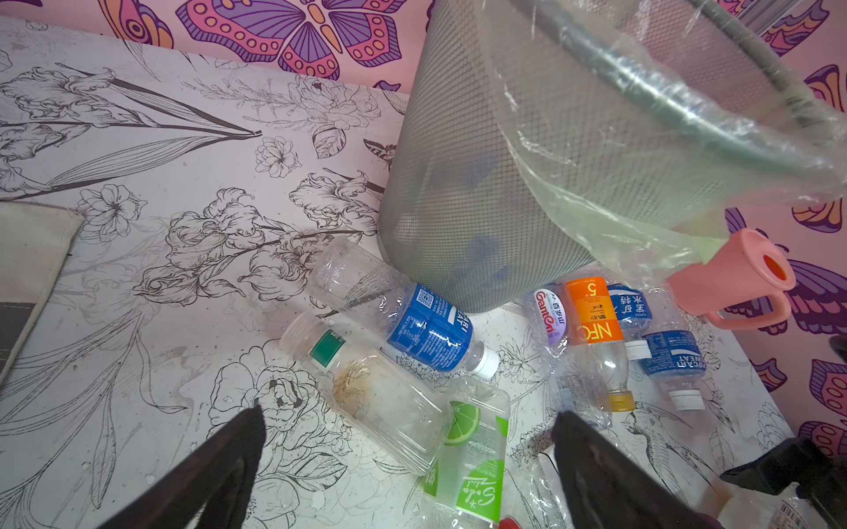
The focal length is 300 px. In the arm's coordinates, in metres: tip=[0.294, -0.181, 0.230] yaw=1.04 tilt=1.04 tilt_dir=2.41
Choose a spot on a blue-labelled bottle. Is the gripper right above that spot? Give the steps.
Blue-labelled bottle: at (392, 305)
Spot straight below the gripper: (333, 442)
Error right in the picture ≈ 0.040 m
Error up in the picture ≈ 0.112 m
Picture right, in the arm's axes = (cos(yaw), sin(yaw)) = (cos(1.04), sin(1.04)) = (0.506, 0.862)
Picture up, in the arm's axes = (-sin(yaw), cos(yaw)) = (-0.862, 0.506)
Move = error right × picture right + error up × picture up = 0.040 × (0.506, 0.862) + 0.112 × (-0.862, 0.506) = (-0.076, 0.091) m
Target = tip + move = (0.294, -0.181) + (-0.076, 0.091) = (0.218, -0.090) m
Distance to move = √((-0.076)² + 0.091²) = 0.119 m
Lined up (within 0.02 m)? 0.119 ≥ 0.02, so no
